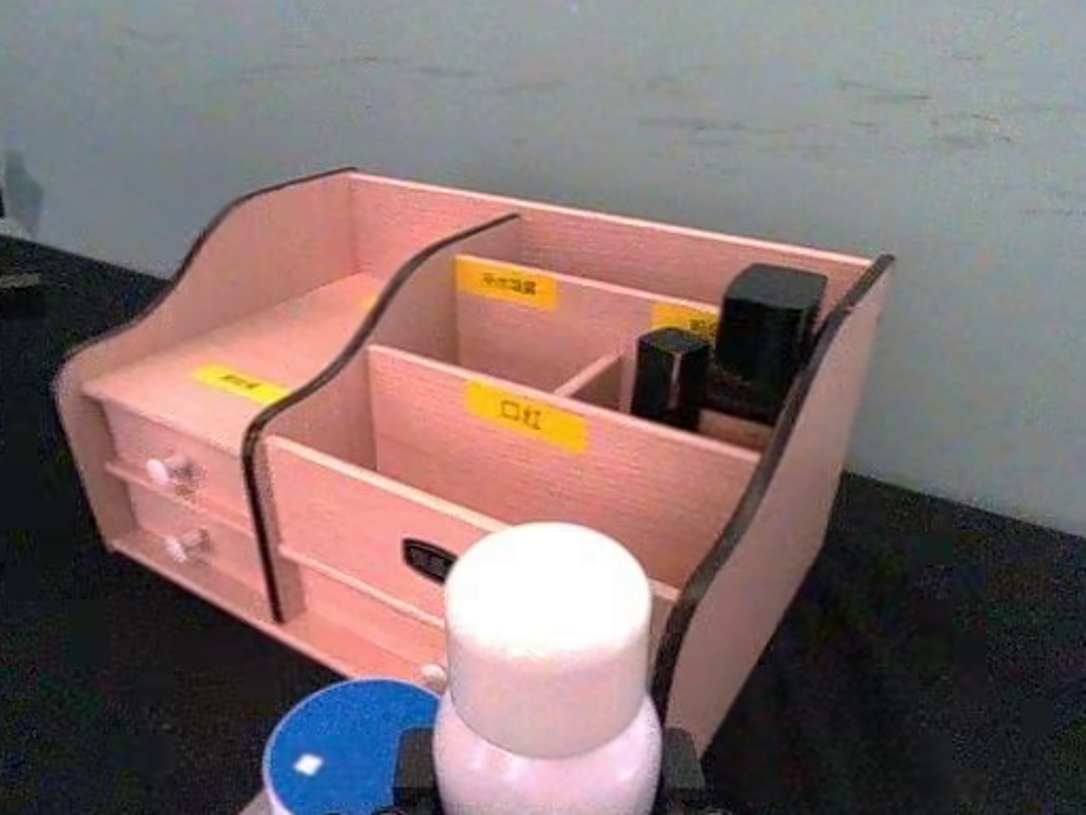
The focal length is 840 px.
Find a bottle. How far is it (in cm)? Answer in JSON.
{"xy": [547, 735], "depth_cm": 12.9}
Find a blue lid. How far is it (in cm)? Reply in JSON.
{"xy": [331, 752], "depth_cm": 22.2}
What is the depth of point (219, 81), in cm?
57.6
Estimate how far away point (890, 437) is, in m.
0.44
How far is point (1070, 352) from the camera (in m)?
0.38
